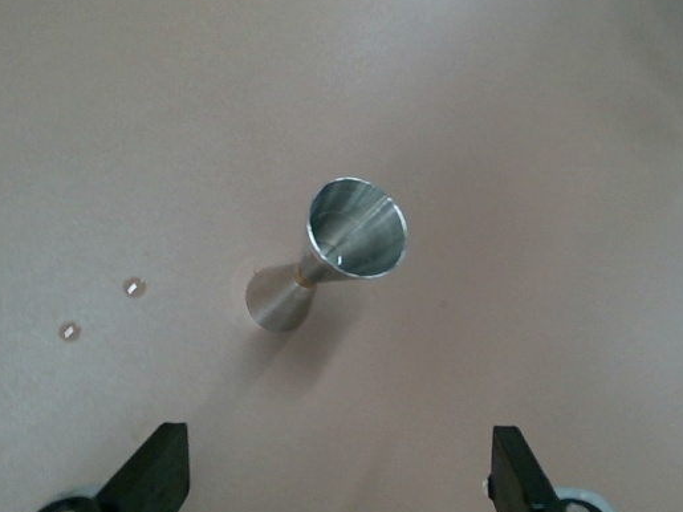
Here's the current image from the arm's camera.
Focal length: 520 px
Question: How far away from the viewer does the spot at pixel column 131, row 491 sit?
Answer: Approx. 12.1 cm

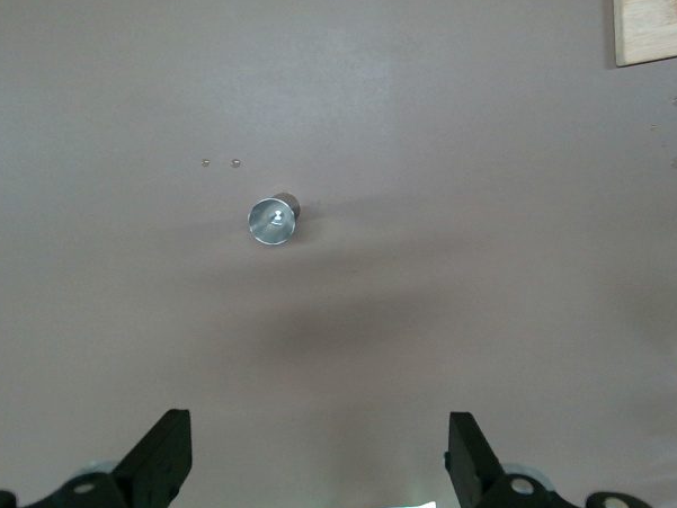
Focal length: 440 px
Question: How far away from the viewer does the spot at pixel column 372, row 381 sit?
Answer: Approx. 61.9 cm

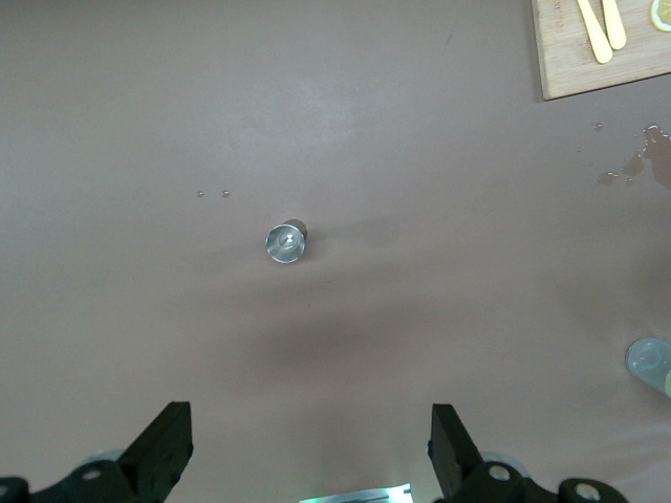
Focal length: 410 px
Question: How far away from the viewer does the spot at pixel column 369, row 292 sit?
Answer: Approx. 64.0 cm

